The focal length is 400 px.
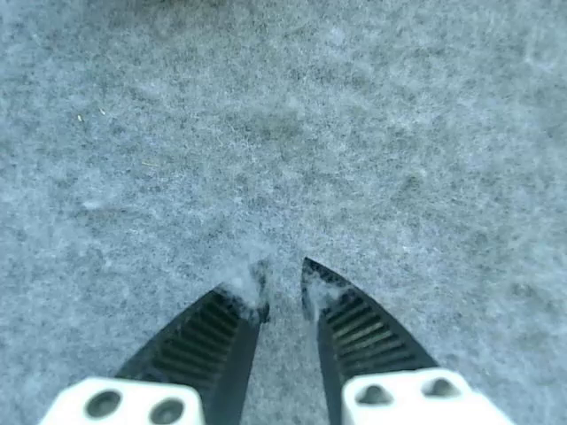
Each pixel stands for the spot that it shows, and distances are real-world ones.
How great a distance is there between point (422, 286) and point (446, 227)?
0.02 m

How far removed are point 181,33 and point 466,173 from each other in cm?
11.0

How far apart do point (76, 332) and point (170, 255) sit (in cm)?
4.1

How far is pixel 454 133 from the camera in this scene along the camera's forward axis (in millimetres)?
134

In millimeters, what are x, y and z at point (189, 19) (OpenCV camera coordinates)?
(-33, -68, 142)

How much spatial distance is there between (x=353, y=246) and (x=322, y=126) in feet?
0.14

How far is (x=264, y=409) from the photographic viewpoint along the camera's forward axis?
13.1 cm

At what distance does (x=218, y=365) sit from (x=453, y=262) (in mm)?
83

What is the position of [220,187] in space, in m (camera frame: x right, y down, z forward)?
(-0.021, -0.008, 0.137)

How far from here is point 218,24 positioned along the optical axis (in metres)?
0.14

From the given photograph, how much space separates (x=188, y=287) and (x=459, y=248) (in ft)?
0.30

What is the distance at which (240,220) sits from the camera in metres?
0.14

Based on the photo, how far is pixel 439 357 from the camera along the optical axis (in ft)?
0.42

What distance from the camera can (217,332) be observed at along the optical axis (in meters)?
0.10

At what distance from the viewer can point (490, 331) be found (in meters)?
0.13

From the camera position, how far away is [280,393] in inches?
5.17

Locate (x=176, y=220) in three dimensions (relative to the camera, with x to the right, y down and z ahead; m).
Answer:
(-0.036, 0.003, 0.137)

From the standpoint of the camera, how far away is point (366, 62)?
13.7 centimetres
